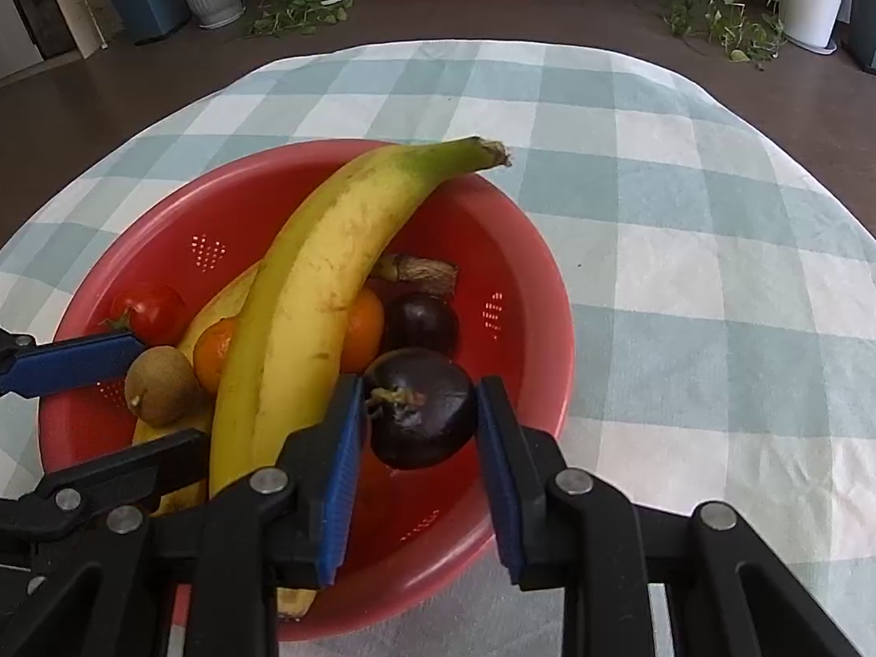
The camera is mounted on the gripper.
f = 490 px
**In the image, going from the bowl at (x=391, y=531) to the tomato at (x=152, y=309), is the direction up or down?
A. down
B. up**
B

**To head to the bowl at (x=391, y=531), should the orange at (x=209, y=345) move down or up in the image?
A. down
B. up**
A

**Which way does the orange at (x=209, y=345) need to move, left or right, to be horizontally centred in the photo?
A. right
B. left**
A

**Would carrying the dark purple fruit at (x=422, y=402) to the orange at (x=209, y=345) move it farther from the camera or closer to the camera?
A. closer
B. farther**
B

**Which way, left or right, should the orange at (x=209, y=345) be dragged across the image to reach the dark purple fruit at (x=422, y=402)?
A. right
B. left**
A

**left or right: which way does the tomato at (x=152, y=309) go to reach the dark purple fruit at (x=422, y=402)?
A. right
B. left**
A

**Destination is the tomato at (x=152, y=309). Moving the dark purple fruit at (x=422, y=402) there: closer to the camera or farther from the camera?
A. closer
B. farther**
B

